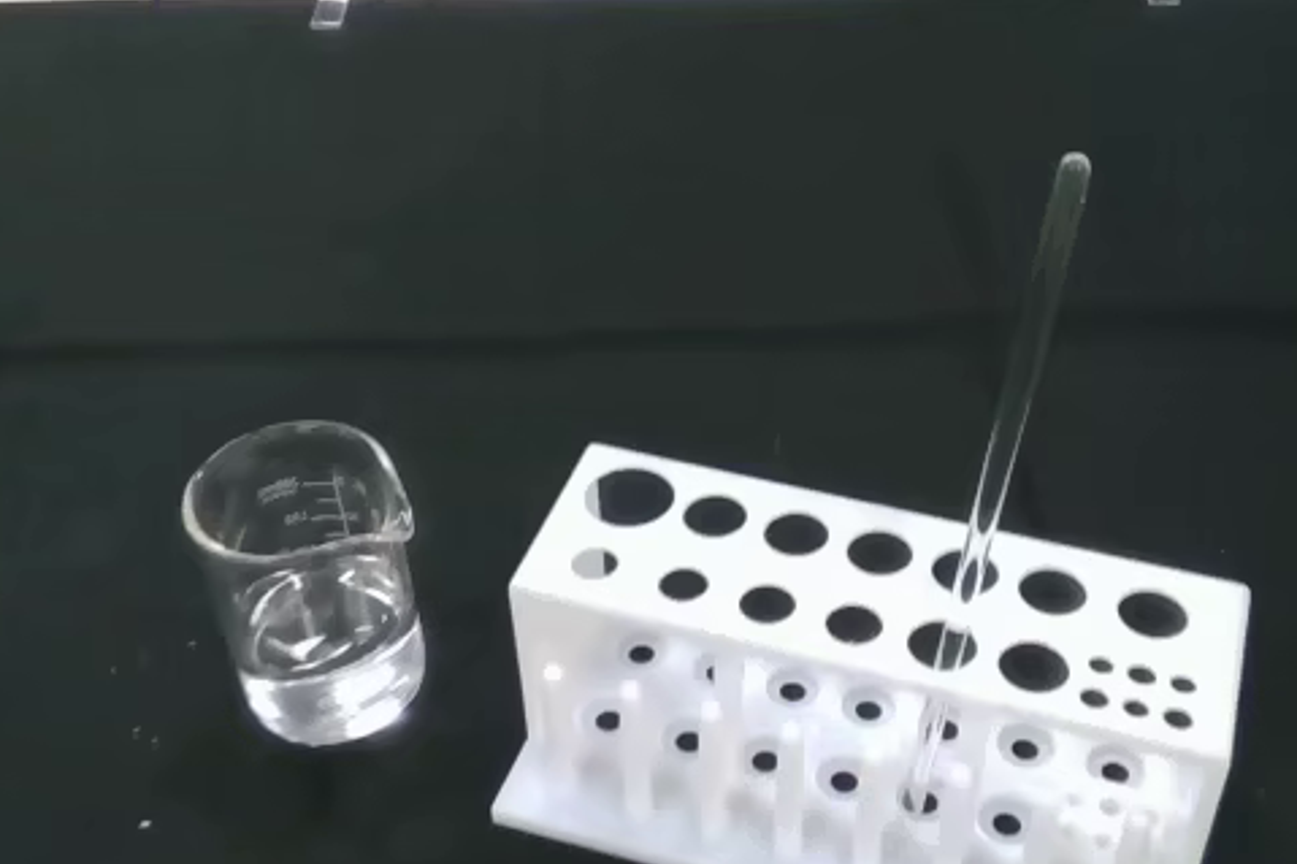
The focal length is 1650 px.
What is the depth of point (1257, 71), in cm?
93.9
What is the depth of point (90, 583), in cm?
64.6
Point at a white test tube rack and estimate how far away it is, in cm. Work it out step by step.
Location: (729, 643)
Endpoints: (514, 633), (1217, 800)
Size in the image = sqrt((1217 - 514)^2 + (800 - 633)^2) = 723 px
True size: about 22.6 cm
Distance from the camera = focal length * true size / size in the image = 1650 * 22.6 / 723 = 51.6 cm
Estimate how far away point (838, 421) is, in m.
0.718
